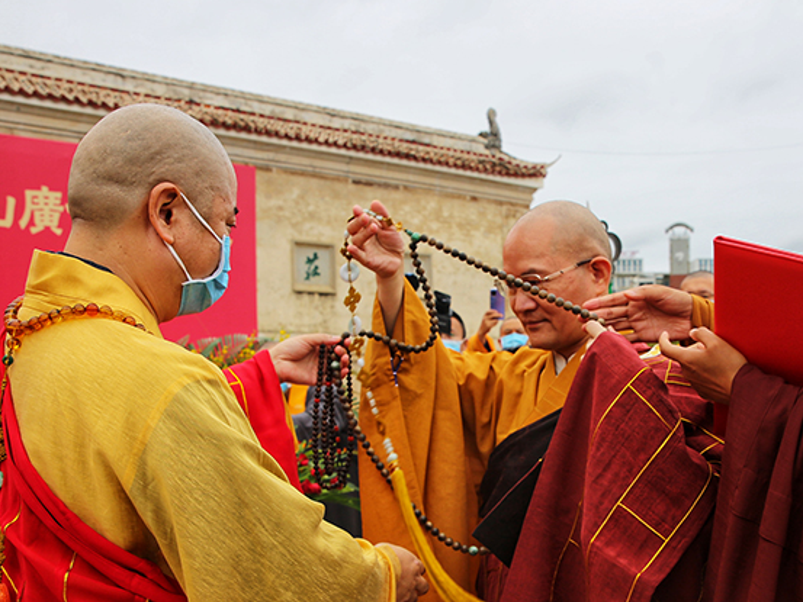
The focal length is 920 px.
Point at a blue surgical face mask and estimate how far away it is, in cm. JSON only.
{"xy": [202, 286], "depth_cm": 105.7}
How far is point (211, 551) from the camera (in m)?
0.88
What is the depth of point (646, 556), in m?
1.06
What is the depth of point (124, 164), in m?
0.97
